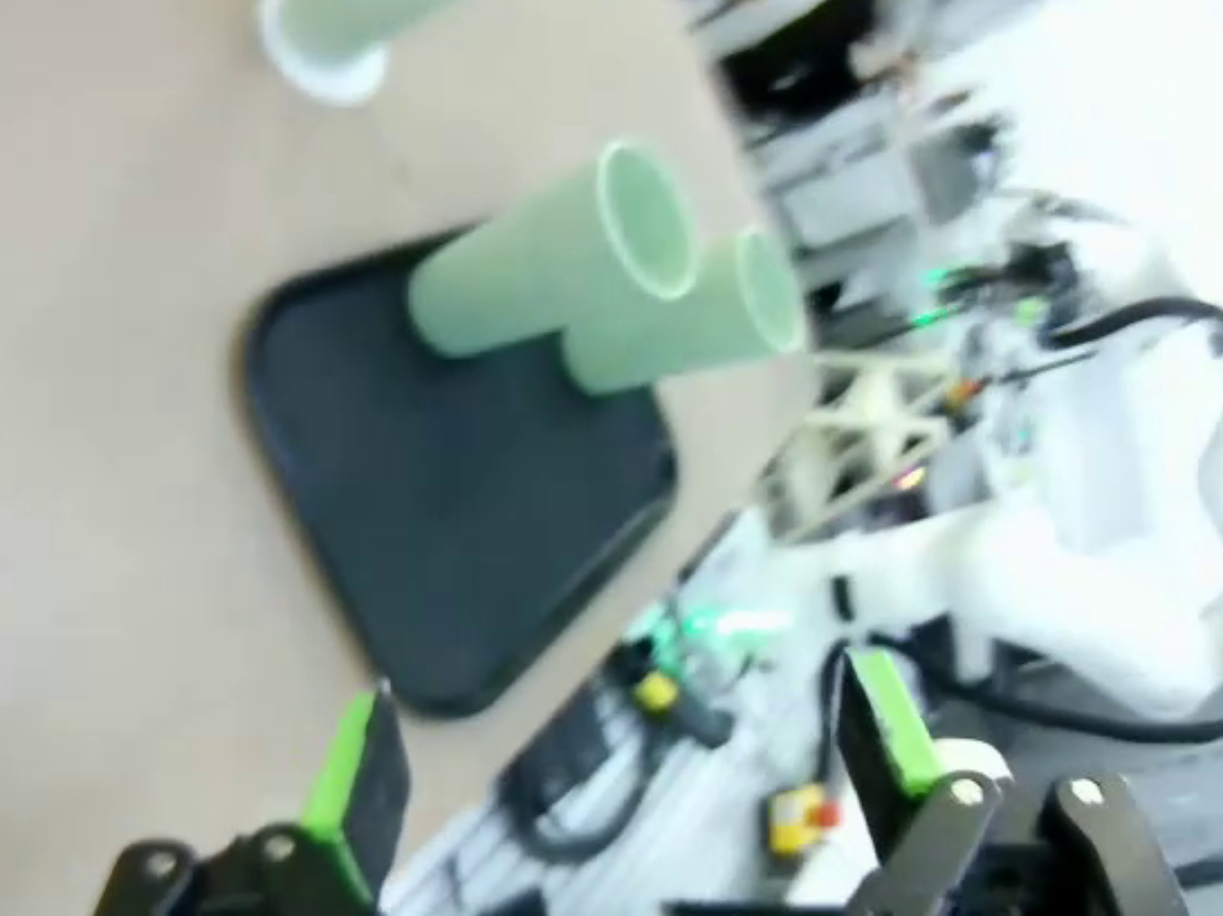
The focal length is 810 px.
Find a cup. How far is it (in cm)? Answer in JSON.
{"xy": [600, 243], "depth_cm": 39.5}
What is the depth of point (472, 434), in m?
0.52
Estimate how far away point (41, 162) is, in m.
0.32
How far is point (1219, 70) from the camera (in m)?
2.06
